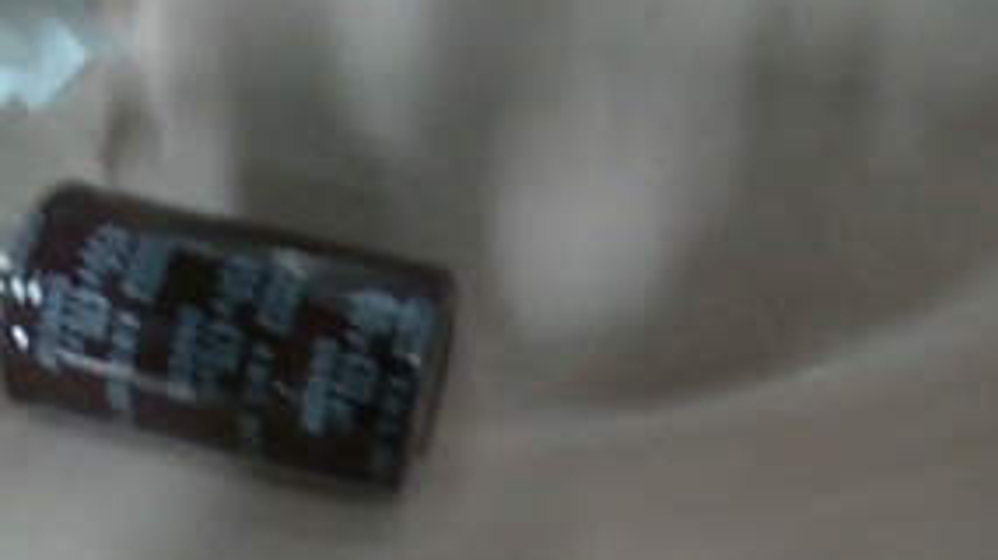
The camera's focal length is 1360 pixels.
narrower than 41 millimetres, the dark maroon cylinder? Reply YES or NO.
YES
Sanity check: how long is the dark maroon cylinder really (mm)? Roughly is fine.
52 millimetres
